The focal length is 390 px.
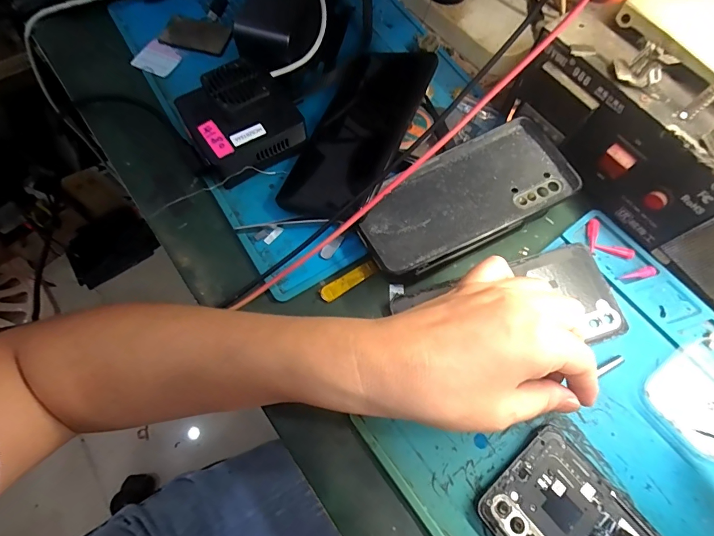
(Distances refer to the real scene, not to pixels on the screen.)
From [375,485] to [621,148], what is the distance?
0.27 meters

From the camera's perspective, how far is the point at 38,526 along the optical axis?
2.746ft

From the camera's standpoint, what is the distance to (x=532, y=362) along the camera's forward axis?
0.18 metres

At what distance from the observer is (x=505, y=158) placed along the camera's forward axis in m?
0.30

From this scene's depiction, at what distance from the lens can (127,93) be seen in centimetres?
33.2

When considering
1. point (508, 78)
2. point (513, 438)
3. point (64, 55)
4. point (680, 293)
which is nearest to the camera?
point (508, 78)

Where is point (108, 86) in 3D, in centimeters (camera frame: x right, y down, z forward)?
(-21.9, -16.0, 33.8)

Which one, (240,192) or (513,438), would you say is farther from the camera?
(240,192)

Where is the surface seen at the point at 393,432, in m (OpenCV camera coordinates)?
(0.023, 0.103, 0.242)

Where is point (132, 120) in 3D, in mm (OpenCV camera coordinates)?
(-178, -117, 306)

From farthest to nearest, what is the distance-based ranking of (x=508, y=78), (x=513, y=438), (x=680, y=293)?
(x=680, y=293)
(x=513, y=438)
(x=508, y=78)

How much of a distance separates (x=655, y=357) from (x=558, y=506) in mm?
122

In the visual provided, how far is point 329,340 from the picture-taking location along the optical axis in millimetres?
193

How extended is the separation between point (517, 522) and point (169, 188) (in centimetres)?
32.6

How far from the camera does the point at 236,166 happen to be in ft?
0.93

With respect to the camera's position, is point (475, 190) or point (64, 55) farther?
point (64, 55)

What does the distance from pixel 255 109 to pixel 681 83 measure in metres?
0.28

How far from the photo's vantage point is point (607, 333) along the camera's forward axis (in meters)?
0.27

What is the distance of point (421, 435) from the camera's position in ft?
0.79

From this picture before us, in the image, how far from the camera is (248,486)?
1.457 feet

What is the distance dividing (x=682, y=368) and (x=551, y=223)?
12.9 centimetres

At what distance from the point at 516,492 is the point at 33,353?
29.0cm
